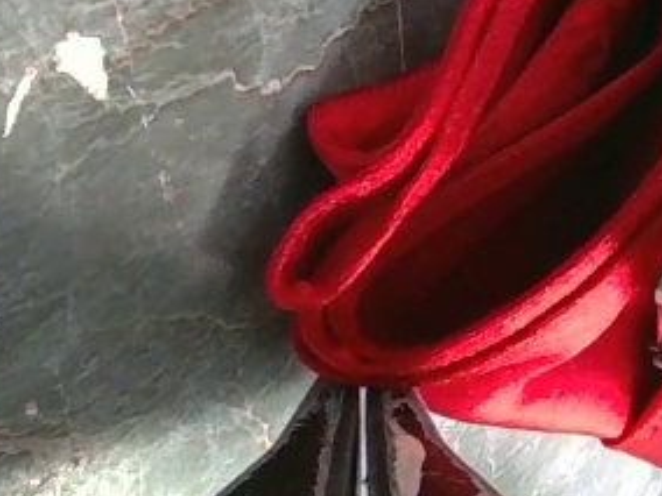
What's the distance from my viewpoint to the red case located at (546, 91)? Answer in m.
0.129 m

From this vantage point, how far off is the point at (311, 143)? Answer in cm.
12.3 cm

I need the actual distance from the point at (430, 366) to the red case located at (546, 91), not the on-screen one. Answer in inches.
1.5 in

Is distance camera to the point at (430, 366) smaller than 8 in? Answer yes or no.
yes

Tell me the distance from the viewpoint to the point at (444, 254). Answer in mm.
135 mm

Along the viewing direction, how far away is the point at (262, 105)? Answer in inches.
4.5 in

